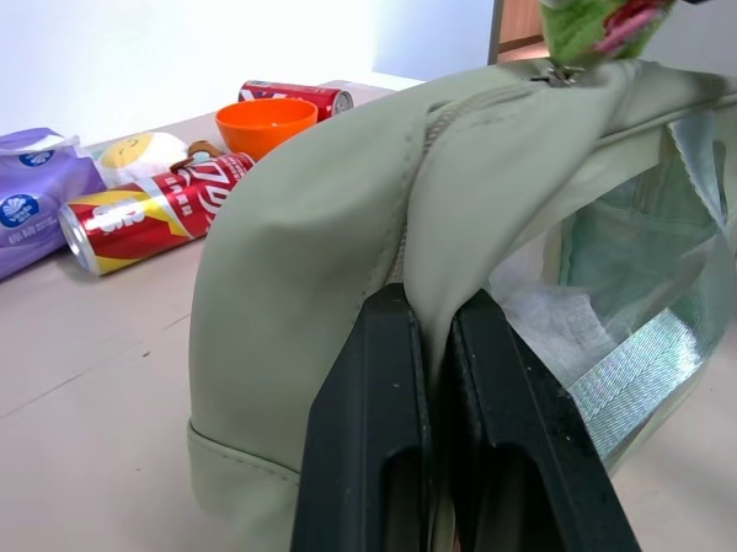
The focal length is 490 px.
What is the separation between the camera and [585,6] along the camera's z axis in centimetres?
13.0

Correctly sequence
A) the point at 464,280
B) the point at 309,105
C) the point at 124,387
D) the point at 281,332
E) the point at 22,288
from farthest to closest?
the point at 309,105 → the point at 22,288 → the point at 124,387 → the point at 281,332 → the point at 464,280

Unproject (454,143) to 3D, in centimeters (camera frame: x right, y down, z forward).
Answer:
(1.8, -2.7, 9.8)

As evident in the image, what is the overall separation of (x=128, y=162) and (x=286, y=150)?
1.052ft

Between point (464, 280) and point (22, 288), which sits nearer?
point (464, 280)

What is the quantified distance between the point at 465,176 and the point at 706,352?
0.18 meters

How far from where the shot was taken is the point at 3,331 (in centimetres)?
29.5

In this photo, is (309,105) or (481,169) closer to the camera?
(481,169)

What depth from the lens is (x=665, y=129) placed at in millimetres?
137

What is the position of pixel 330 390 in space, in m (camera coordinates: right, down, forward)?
(-0.005, 0.015, 0.065)

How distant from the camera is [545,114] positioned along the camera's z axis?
0.341 ft

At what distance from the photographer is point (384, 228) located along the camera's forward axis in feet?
0.32

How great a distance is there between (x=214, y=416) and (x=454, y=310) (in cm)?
7.3

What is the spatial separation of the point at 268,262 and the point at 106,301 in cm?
26.3

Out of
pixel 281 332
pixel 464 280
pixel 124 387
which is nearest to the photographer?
pixel 464 280

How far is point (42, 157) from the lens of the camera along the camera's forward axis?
1.113 feet

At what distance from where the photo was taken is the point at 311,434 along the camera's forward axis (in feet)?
0.20

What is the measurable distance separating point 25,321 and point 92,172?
0.12 meters

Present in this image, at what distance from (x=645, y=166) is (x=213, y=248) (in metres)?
0.12

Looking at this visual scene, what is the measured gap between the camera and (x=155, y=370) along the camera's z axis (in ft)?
0.87

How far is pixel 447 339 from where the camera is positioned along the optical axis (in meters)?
0.07

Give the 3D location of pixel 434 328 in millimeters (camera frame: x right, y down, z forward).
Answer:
(11, 8, 76)

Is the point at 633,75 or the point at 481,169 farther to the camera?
the point at 633,75
